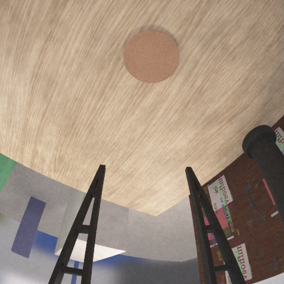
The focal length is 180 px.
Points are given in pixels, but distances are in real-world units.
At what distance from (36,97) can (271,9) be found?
1.495 ft

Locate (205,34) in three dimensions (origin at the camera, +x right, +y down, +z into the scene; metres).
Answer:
(0.098, -0.164, 0.223)

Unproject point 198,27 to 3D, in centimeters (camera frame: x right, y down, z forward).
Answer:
(8.6, -17.2, 21.6)

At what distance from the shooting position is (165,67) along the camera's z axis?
10.17 inches

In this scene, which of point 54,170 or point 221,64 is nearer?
point 221,64

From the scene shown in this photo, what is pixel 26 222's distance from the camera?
1956mm

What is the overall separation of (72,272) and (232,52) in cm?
32.7

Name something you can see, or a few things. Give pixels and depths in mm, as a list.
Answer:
- coaster [151,56]: 247 mm

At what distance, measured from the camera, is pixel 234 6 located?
0.612ft

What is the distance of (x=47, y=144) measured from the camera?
0.369 m

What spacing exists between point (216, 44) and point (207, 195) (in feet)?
1.976

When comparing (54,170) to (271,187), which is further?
(54,170)

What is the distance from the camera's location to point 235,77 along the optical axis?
0.265m

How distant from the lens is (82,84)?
0.919 feet

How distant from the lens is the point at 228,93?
286 mm

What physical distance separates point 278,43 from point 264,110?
0.143 metres

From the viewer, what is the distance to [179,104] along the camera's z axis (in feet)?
0.998
